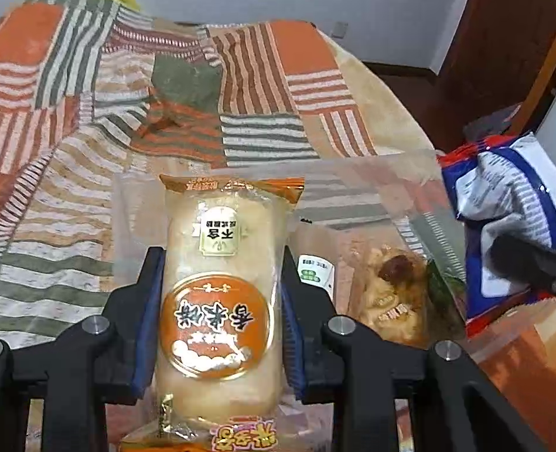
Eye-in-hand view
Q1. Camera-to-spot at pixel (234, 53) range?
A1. 57.2cm

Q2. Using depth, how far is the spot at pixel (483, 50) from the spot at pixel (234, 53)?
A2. 186.6cm

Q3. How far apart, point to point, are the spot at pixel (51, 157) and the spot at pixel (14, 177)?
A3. 4.4cm

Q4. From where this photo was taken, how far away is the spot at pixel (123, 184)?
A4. 18.4cm

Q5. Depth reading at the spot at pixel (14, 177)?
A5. 24.4cm

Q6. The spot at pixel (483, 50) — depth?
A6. 170.0cm

